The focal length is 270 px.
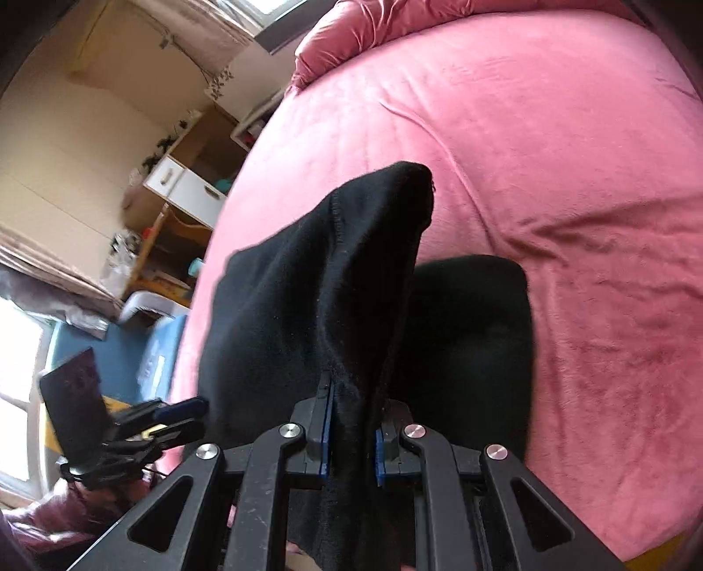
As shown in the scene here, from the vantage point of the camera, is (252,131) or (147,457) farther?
(252,131)

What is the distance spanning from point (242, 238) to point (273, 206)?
7.7cm

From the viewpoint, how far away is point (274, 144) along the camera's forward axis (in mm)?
565

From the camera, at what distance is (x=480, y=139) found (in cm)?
20.8

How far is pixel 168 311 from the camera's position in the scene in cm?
86.2

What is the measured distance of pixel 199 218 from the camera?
1.36m

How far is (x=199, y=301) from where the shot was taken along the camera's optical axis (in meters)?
0.45

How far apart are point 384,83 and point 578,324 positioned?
1.718ft

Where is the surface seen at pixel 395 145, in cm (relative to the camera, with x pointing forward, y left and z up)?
(27.7, -5.5, 18.8)

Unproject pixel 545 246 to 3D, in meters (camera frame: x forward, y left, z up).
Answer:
(0.144, -0.132, 0.040)

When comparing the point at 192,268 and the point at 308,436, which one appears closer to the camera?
the point at 308,436

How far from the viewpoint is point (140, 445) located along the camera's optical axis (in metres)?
0.13

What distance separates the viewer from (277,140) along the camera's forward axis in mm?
567

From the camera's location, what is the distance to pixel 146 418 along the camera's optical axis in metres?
0.18

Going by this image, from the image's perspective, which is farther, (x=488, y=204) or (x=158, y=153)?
(x=158, y=153)

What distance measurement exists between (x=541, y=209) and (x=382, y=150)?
0.20 meters

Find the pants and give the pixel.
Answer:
(351, 272)

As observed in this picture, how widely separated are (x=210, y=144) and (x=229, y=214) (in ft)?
5.88
